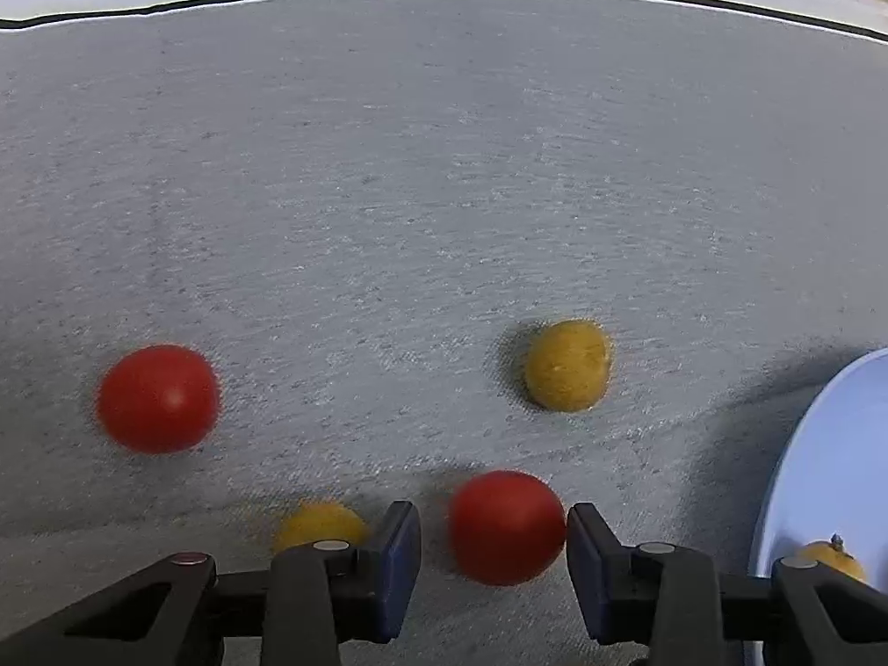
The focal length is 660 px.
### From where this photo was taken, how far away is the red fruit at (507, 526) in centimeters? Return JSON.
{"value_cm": 14.8}

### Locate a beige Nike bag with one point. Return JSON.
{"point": null}

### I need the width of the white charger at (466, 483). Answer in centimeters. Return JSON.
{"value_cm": null}

